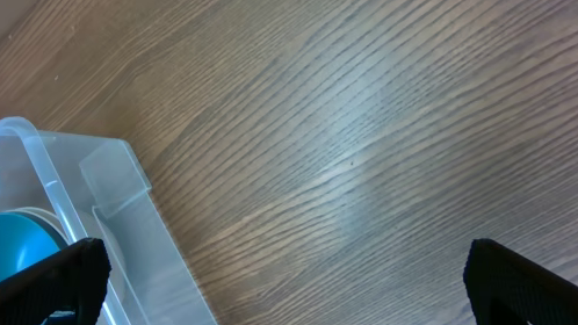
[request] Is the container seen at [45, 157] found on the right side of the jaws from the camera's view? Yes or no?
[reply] No
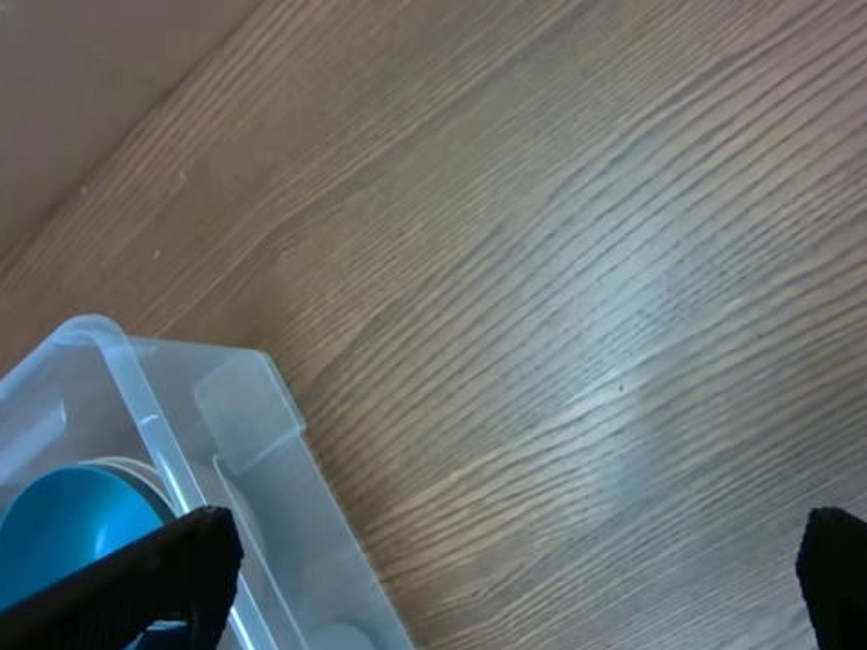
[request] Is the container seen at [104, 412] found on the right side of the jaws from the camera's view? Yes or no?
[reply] No
